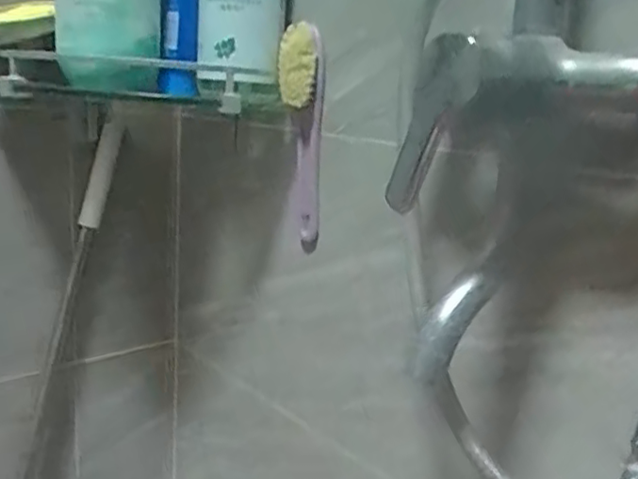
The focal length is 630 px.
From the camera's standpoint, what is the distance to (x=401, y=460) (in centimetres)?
57.5

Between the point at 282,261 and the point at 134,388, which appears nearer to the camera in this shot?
the point at 282,261

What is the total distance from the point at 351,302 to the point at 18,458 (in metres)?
0.46

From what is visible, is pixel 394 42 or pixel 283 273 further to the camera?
pixel 283 273

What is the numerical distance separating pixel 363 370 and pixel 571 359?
209mm

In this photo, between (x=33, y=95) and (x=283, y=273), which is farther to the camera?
(x=283, y=273)

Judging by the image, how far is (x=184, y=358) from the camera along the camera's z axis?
86.1 cm

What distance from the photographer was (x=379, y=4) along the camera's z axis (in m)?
0.57

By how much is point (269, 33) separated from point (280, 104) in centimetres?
8.7

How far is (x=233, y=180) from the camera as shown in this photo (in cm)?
80.4

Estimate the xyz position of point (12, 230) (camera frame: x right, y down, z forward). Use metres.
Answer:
(-0.318, -0.009, 0.655)

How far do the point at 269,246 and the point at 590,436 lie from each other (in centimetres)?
40.7

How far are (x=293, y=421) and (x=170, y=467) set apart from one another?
29.6 cm

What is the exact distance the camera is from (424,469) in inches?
21.83

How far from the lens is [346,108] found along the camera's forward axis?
600mm

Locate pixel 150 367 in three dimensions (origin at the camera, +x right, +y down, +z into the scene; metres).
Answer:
(-0.228, 0.173, 0.852)

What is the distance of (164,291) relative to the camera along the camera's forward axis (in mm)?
857

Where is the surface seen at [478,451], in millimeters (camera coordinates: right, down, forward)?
(105, 139, 416)

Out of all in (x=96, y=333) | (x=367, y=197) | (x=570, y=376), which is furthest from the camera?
(x=96, y=333)

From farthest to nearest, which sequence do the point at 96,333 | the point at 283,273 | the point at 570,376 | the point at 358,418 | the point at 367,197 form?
1. the point at 96,333
2. the point at 283,273
3. the point at 358,418
4. the point at 367,197
5. the point at 570,376

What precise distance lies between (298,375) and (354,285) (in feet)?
0.46

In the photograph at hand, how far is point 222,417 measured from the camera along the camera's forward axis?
2.590 ft

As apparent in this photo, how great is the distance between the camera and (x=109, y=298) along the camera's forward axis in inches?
31.65
